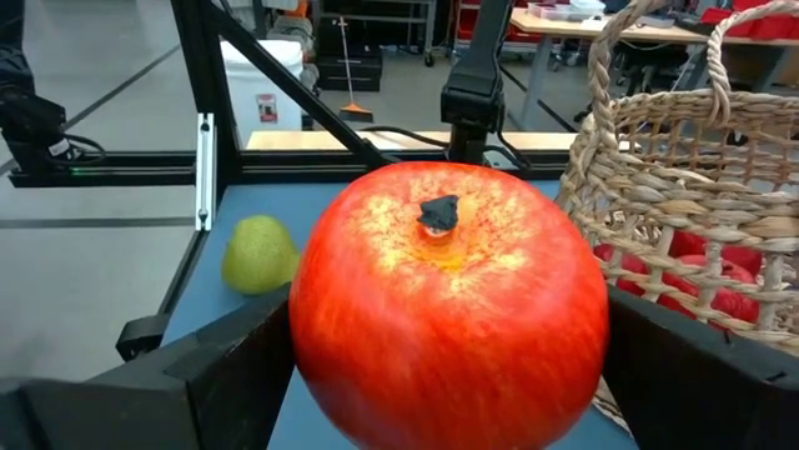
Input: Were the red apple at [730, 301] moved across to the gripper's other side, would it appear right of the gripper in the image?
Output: No
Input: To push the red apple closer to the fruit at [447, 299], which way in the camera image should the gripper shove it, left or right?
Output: Left
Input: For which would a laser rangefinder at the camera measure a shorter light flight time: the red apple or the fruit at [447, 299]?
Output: The fruit
